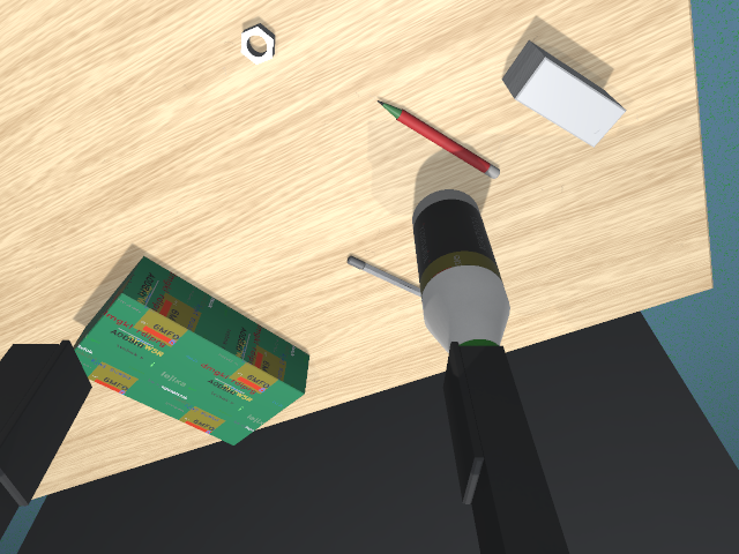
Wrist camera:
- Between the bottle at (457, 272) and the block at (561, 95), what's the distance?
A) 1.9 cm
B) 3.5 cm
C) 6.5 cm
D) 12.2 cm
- D) 12.2 cm
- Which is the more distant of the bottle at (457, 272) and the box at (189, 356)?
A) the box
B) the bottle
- A) the box
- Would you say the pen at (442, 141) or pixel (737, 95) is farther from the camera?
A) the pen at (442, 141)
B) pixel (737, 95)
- B) pixel (737, 95)
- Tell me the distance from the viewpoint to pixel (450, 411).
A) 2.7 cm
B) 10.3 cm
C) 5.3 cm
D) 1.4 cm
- B) 10.3 cm
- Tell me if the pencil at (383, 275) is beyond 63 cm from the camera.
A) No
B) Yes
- A) No
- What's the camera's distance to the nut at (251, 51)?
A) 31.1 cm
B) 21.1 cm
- A) 31.1 cm
